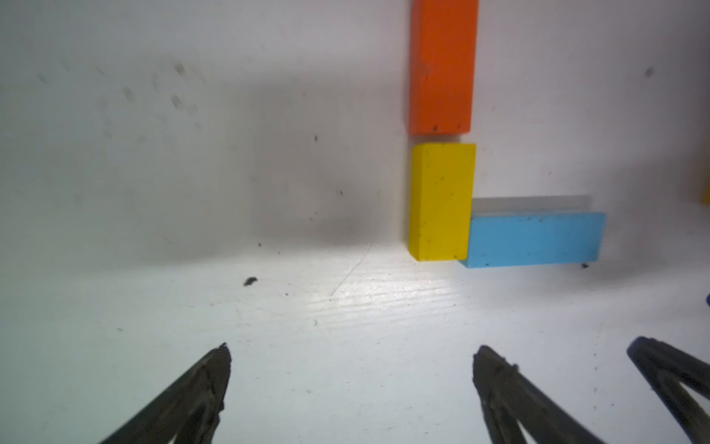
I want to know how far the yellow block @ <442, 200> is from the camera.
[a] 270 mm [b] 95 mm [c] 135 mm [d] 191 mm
c
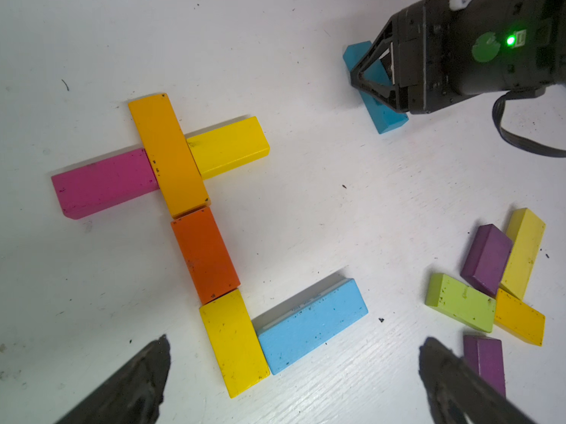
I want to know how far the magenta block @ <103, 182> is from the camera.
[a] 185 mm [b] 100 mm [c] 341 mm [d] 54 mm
a
